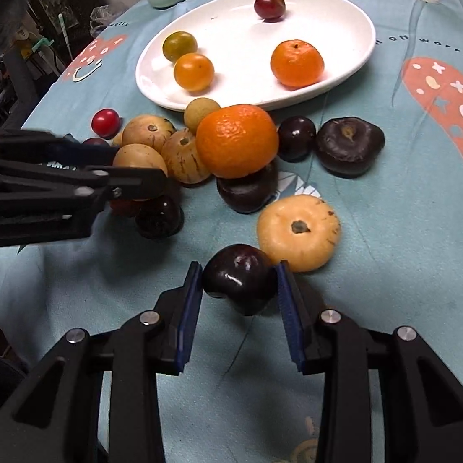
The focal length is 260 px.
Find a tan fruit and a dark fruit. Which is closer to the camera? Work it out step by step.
Tan fruit: pixel (297, 229), depth ≈ 13.1 cm
Dark fruit: pixel (240, 273), depth ≈ 11.0 cm
Compare the depths: 11.0 < 13.1
Answer: dark fruit
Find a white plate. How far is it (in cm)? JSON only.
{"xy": [238, 42], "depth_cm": 25.7}
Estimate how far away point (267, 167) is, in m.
0.159
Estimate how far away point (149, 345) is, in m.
0.066
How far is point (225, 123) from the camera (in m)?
0.130
